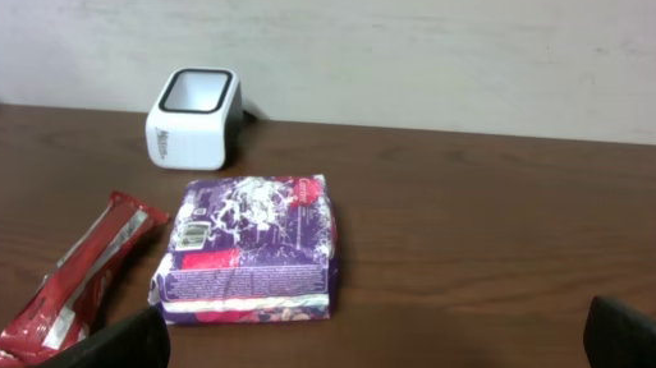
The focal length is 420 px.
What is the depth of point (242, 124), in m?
0.60
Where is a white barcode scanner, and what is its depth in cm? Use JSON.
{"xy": [195, 116], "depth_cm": 45.5}
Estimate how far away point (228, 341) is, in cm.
28.2
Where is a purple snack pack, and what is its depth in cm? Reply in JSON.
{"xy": [248, 266], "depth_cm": 27.0}
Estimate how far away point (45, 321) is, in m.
0.25
